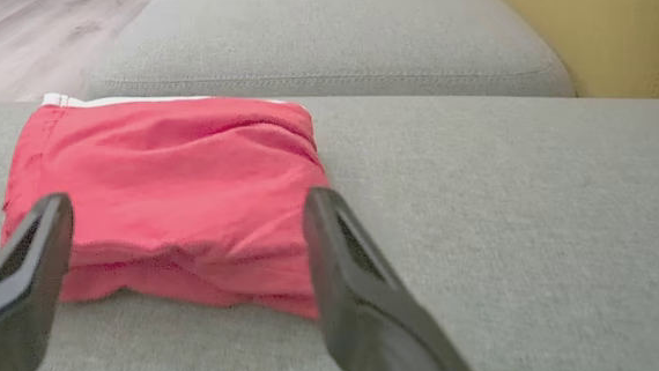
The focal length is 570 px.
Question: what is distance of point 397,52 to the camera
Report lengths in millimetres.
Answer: Maybe 659 millimetres.

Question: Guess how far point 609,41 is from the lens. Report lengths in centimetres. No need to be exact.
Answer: Roughly 66 centimetres.

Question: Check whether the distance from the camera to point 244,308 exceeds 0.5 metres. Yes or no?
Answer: No.

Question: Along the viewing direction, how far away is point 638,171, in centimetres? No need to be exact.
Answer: About 37 centimetres.

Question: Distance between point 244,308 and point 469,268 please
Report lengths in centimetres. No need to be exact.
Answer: 10 centimetres

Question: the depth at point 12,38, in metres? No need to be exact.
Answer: 1.90 metres from the camera.

